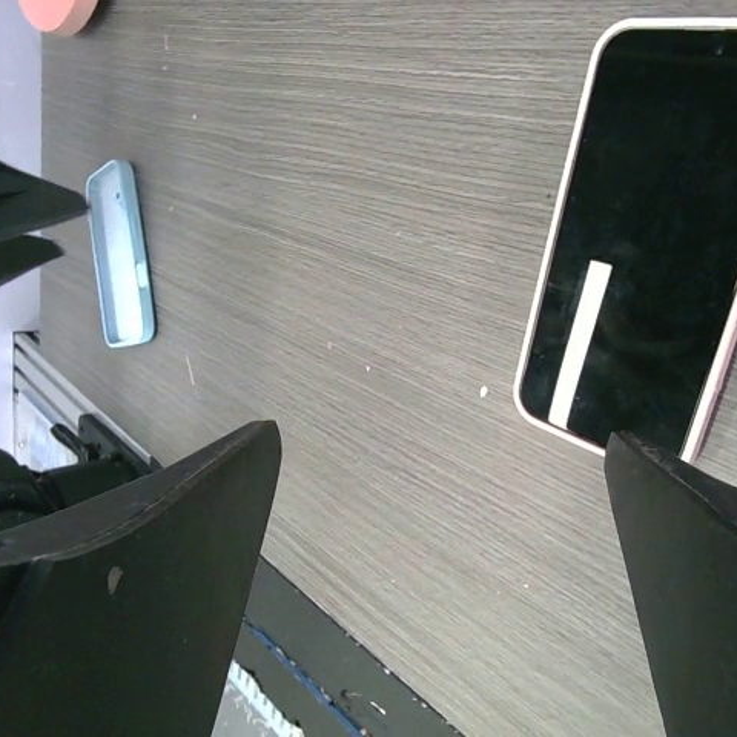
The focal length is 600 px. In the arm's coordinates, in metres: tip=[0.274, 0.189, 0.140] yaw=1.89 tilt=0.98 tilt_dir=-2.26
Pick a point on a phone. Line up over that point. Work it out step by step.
Phone: pixel (696, 111)
Going straight down, the gripper lands at: (624, 393)
Error right in the picture ≈ 0.024 m
Error up in the picture ≈ 0.103 m
Picture right, in the arm's axes = (cos(yaw), sin(yaw)) = (cos(1.89), sin(1.89)) = (-0.314, 0.949)
Picture up, in the arm's axes = (-sin(yaw), cos(yaw)) = (-0.949, -0.314)
Move = error right · picture right + error up · picture up = 0.024 · (-0.314, 0.949) + 0.103 · (-0.949, -0.314) = (-0.105, -0.010) m
New position = tip + move = (0.274, 0.189) + (-0.105, -0.010) = (0.169, 0.179) m
Length of the move = √((-0.105)² + (-0.010)²) = 0.105 m
Already lined up (within 0.02 m)? 0.105 ≥ 0.02, so no
